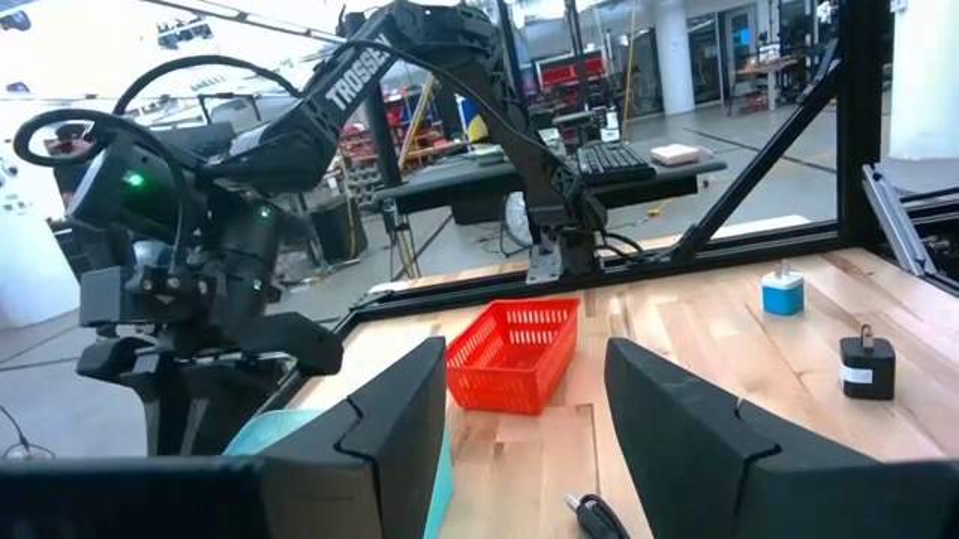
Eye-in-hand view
the teal bin at <271, 425> side-to-side offset: left by 16 centimetres
axial distance tip to the teal bin at <271, 425>: 18 centimetres
